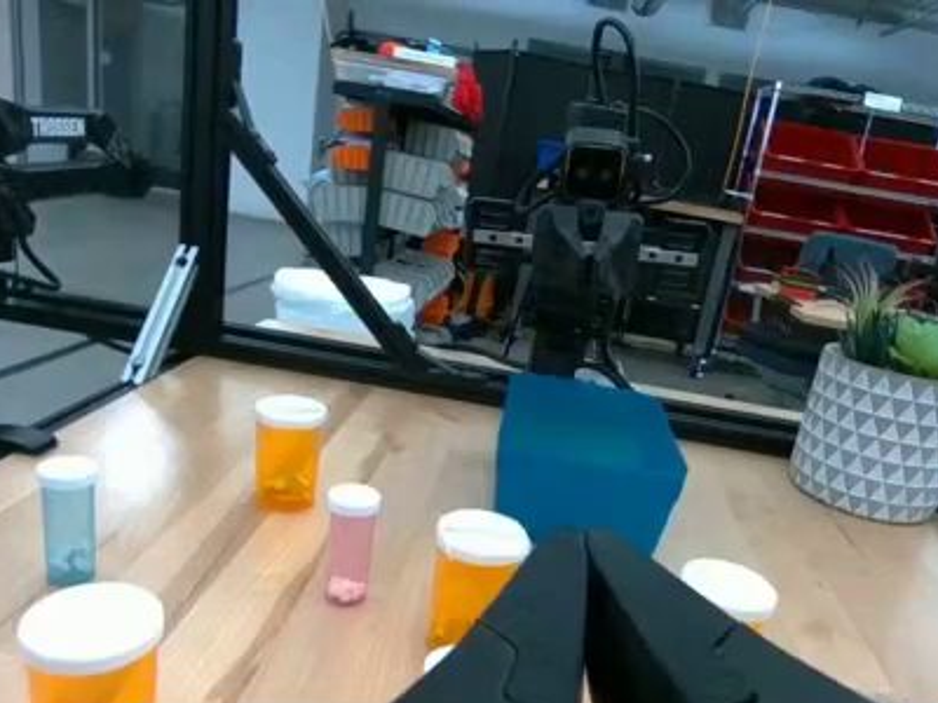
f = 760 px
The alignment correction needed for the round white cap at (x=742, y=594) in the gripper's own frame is 9.8cm to the right and 13.9cm down.
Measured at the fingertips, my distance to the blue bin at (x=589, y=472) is 37.2cm.
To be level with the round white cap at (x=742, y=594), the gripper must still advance 20.3cm.
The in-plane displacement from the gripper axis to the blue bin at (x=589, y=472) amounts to 4.3cm to the right and 14.0cm down.
